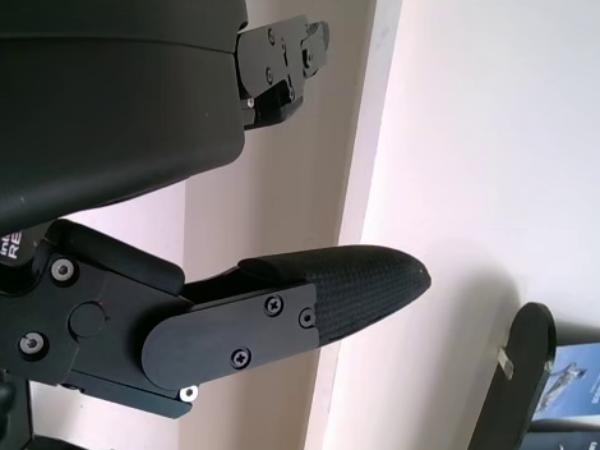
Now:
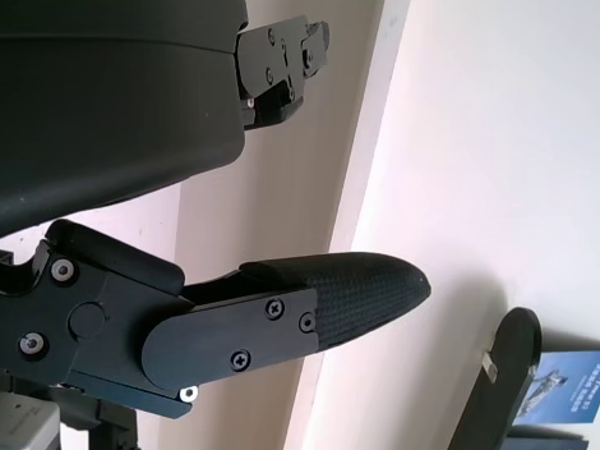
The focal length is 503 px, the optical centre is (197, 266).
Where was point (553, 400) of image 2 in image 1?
[572, 393]
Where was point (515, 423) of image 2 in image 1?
[535, 418]
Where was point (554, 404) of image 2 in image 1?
[574, 397]
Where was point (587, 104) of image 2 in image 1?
[588, 96]
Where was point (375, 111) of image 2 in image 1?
[373, 119]
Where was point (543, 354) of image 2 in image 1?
[558, 348]
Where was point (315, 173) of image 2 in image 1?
[318, 182]
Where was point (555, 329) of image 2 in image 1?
[570, 322]
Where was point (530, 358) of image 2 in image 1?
[545, 353]
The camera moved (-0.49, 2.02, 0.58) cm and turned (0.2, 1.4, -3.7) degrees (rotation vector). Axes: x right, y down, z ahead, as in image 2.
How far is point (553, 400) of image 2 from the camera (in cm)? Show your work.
Match in image 1: (572, 393)
Lens distortion: small
With the camera's turn undone = (572, 393) rotated by (-0.2, -1.4, 3.7) degrees = (545, 416)
Disparity in y = 416 − 400 = 16 px
Pixels from centre = 416 − 266 = 150 px
Depth = (focal length × move down − pixels from centre × move ahead) ÷ disparity = (503 × 2.02 − 150 × 0.58) ÷ 16 = (1016.06 − 87) ÷ 16 = 929.06 ÷ 16 = 58.1 cm
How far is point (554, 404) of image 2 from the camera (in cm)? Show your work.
Match in image 1: (574, 397)
Lens distortion: small
With the camera's turn undone = (574, 397) rotated by (-0.2, -1.4, 3.7) degrees = (546, 420)
Disparity in y = 420 − 404 = 16 px
Pixels from centre = 420 − 266 = 154 px
Depth = (focal length × move down − pixels from centre × move ahead) ÷ disparity = (503 × 2.02 − 154 × 0.58) ÷ 16 = (1016.06 − 89.32) ÷ 16 = 926.74 ÷ 16 = 57.9 cm
